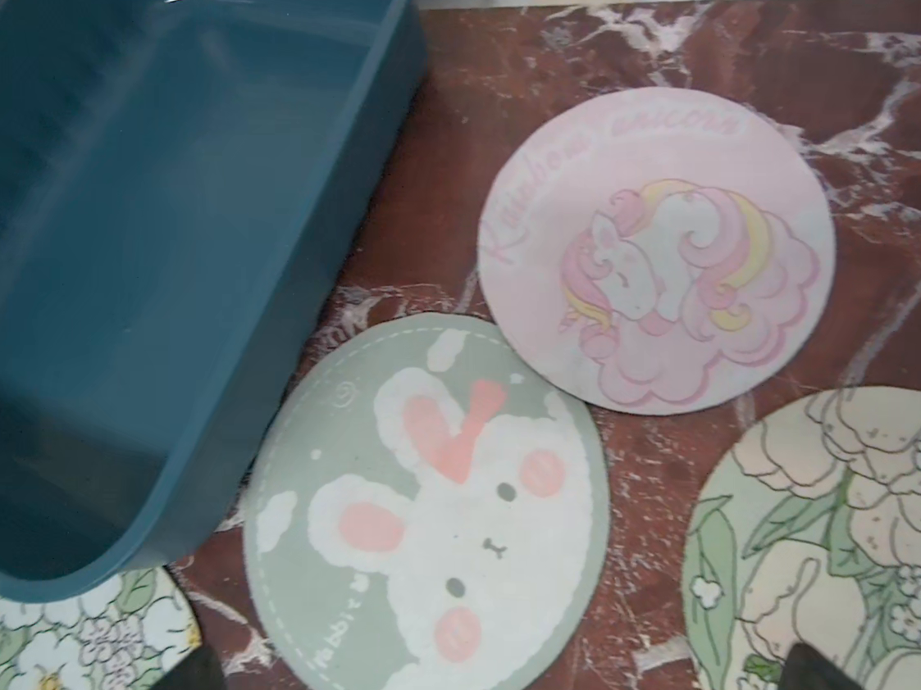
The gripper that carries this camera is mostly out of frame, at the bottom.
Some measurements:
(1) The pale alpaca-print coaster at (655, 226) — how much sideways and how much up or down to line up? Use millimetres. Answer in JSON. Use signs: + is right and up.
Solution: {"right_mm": 82, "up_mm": 14}
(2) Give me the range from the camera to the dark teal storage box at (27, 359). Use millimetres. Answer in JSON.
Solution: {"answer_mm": 320}
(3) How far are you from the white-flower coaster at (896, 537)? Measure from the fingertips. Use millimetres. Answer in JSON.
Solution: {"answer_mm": 219}
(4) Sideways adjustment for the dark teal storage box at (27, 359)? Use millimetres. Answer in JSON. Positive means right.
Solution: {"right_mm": -274}
